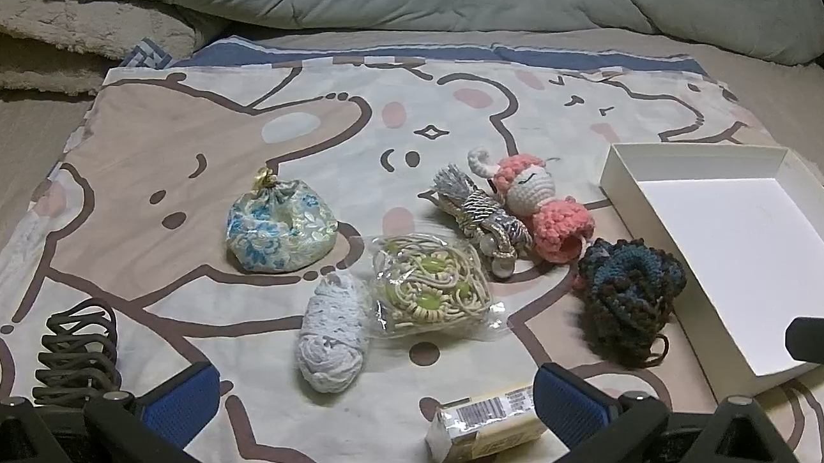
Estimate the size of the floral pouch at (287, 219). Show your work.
Physical size ≈ 9.0 cm
Edges: (246, 271), (312, 189)
Size in the image = sqrt((312 - 246)^2 + (271 - 189)^2) = 105 px
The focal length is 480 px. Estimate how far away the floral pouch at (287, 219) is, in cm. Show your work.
Depth = focal length * physical size / size in the image = 480 * 9.0 / 105 = 41.1 cm
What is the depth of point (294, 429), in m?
0.29
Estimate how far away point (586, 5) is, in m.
0.75
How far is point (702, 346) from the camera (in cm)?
30.7
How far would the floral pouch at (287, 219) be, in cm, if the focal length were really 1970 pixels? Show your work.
Depth = focal length * physical size / size in the image = 1970 * 9.0 / 105 = 168.9 cm
